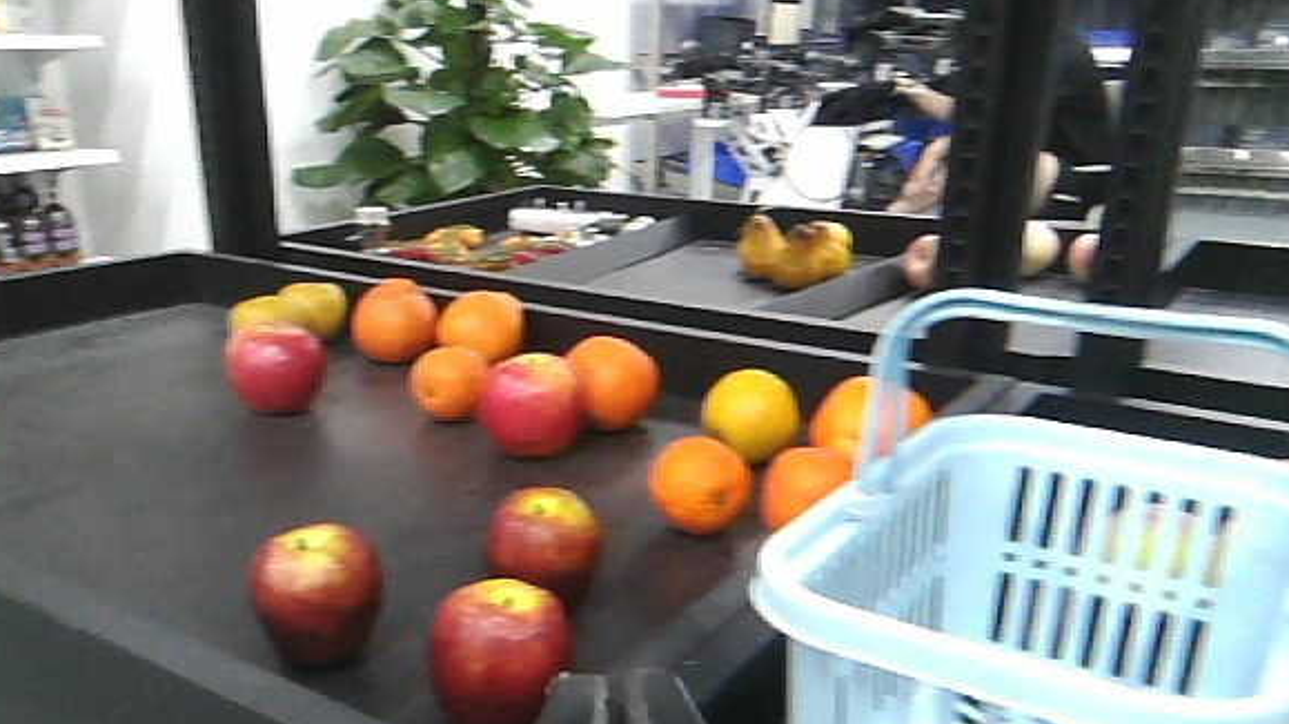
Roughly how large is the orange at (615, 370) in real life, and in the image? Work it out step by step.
Physical size ≈ 9.0 cm
Edge pixels: (604, 336), (633, 425)
Apparent size = √((633 - 604)² + (425 - 336)²) = 94 px
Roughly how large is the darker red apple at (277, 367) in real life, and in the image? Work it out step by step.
Physical size ≈ 8.8 cm
Edge pixels: (277, 324), (277, 413)
Apparent size = 413 - 324 = 89 px
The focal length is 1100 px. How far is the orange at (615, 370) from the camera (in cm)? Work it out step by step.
Depth = focal length × physical size / apparent size = 1100 × 9.0 / 94 = 105.3 cm
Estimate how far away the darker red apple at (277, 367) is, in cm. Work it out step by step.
Depth = focal length × physical size / apparent size = 1100 × 8.8 / 89 = 108.8 cm
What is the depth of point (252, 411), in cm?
112.1
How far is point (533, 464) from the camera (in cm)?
98.5
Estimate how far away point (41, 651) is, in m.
0.600
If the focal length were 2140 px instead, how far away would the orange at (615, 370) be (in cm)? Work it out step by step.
Depth = focal length × physical size / apparent size = 2140 × 9.0 / 94 = 204.9 cm
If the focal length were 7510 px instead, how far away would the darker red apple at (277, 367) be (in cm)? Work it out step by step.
Depth = focal length × physical size / apparent size = 7510 × 8.8 / 89 = 742.6 cm
